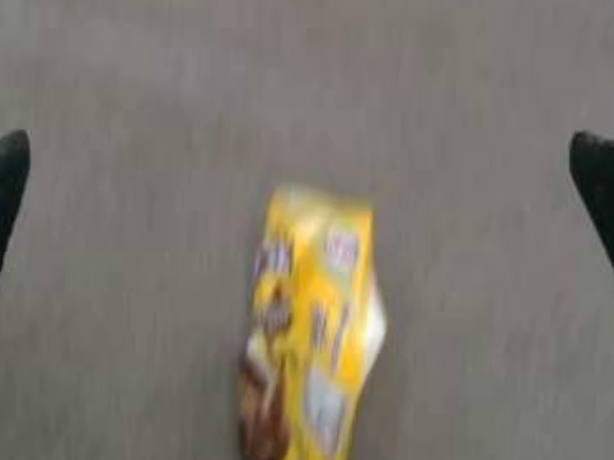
depth at the yellow snack wrapper at (309, 355): 35.4cm
the surface at (392, 291) depth estimate: 40.9cm
sensor-to-surface at (295, 136) distance: 46.1cm
the surface at (590, 425) z-depth: 39.3cm
the surface at (436, 254) z distance from camera: 43.2cm
